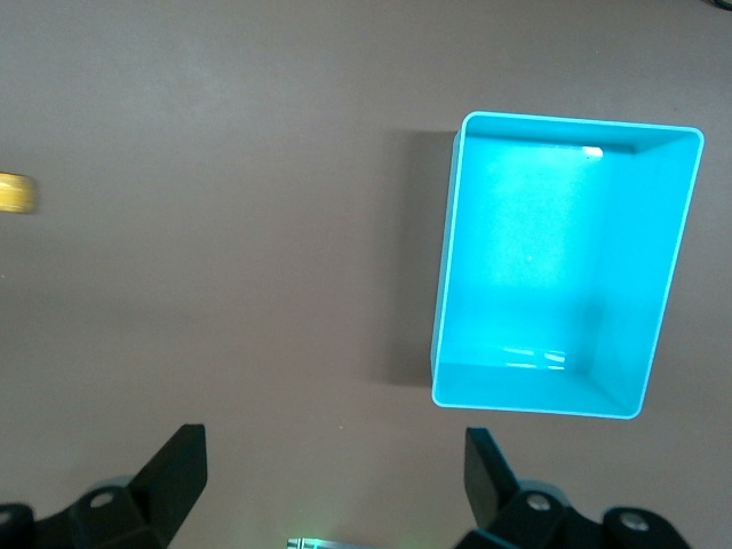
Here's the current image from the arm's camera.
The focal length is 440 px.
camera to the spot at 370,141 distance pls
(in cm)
53.5
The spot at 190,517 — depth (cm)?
66.2
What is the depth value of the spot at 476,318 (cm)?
58.4
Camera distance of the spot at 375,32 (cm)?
50.7
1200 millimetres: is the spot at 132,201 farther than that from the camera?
no
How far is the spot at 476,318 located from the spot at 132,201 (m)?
0.466
